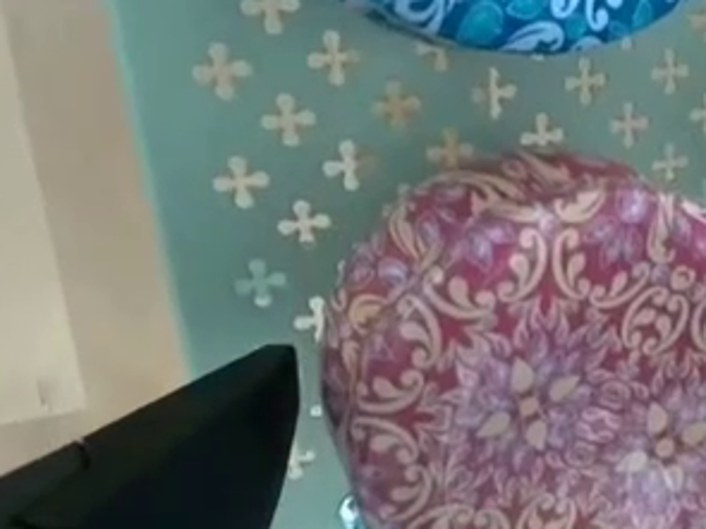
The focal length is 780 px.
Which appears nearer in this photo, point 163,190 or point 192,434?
point 192,434

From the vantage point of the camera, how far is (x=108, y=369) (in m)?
0.262

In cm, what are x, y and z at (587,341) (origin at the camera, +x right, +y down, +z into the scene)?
(2.8, 0.9, 8.9)

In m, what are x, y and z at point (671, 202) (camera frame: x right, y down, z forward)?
(0.038, -0.007, 0.087)

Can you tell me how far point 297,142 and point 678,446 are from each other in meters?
0.066

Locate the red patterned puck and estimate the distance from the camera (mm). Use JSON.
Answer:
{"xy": [561, 379], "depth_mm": 90}

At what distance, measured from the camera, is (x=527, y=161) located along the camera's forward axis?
0.101 metres

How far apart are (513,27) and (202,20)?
48 millimetres

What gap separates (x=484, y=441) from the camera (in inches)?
3.60

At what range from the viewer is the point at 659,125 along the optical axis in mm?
119

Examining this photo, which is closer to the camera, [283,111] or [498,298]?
[498,298]

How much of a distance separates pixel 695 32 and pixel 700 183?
0.083ft

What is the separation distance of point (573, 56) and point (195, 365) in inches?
2.94

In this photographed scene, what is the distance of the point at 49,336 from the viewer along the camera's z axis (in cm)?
25.5

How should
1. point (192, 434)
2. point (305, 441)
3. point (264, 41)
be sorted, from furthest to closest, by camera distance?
1. point (305, 441)
2. point (264, 41)
3. point (192, 434)

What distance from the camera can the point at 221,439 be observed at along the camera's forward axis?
8.7cm

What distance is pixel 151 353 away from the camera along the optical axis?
26.2 centimetres

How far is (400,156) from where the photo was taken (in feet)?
0.370
